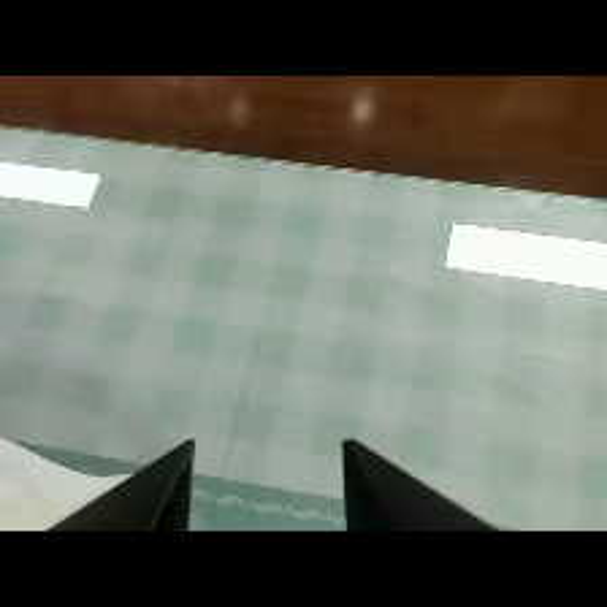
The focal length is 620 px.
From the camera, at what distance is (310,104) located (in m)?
0.721

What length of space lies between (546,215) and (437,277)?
0.137 m

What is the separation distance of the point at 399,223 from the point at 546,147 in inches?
7.66

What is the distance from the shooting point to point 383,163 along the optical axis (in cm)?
72.9

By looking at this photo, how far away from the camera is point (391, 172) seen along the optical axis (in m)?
0.728

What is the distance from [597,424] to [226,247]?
0.399 m

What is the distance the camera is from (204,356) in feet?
2.033

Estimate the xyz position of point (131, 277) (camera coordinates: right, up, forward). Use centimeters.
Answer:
(-14.0, 6.3, 66.0)

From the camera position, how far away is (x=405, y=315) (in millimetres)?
623

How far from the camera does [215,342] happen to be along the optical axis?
62.4cm

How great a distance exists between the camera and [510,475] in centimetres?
55.6

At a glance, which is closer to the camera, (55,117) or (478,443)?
(478,443)

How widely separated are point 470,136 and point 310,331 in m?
0.301

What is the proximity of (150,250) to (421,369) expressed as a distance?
0.311m

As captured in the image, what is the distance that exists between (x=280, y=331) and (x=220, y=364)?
68mm

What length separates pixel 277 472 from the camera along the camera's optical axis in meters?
0.570

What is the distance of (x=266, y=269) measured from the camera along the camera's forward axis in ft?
2.145

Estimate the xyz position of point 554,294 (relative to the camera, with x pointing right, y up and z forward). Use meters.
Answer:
(0.289, 0.043, 0.619)

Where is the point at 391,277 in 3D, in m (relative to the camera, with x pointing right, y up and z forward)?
(0.132, 0.061, 0.641)
